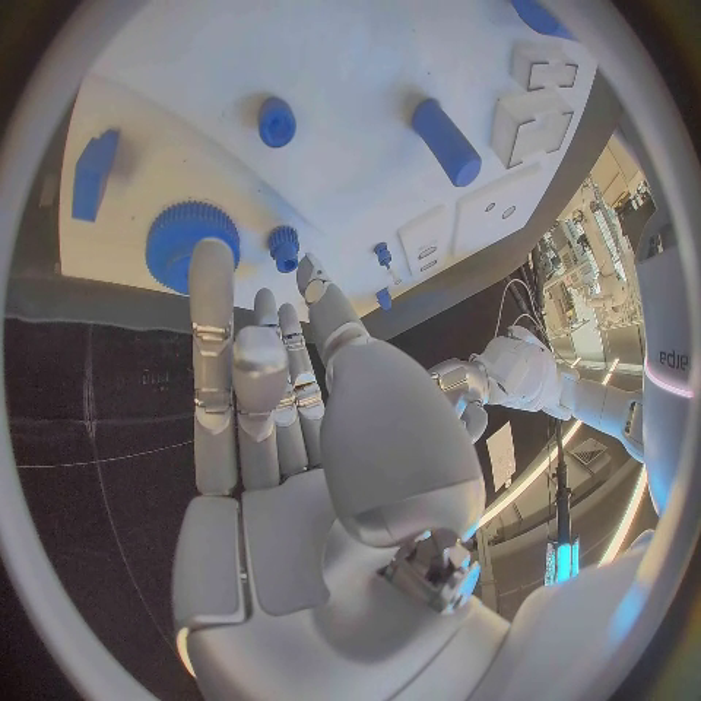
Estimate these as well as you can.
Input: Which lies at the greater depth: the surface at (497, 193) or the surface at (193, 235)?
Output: the surface at (497, 193)
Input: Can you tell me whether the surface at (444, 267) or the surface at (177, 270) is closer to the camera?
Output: the surface at (177, 270)
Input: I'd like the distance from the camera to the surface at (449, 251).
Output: roughly 24.2 centimetres
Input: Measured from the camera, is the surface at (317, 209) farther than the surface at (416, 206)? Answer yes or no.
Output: no
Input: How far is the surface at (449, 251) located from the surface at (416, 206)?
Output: roughly 12.1 centimetres
